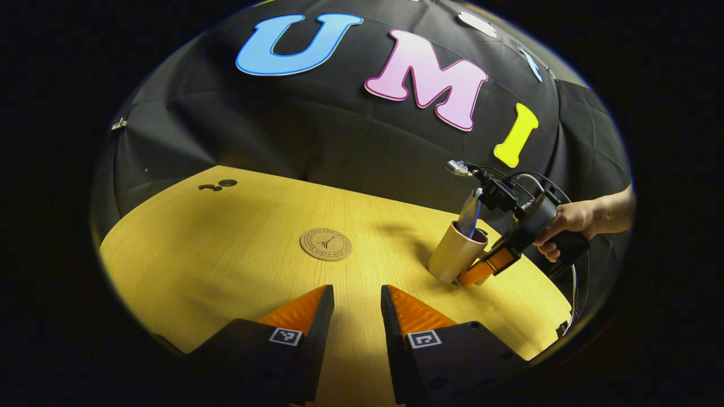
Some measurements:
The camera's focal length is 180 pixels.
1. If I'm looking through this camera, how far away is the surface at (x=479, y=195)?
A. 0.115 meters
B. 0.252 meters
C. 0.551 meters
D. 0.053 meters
B
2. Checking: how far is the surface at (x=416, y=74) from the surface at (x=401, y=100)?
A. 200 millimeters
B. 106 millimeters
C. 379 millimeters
B
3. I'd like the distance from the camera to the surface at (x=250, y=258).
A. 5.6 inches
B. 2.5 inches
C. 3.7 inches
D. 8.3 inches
D
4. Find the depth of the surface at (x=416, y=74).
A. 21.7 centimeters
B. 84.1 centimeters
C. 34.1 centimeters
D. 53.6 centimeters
C
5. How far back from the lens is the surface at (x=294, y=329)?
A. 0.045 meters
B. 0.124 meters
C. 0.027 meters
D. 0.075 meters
D
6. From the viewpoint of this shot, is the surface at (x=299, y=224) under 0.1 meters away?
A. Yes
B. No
B
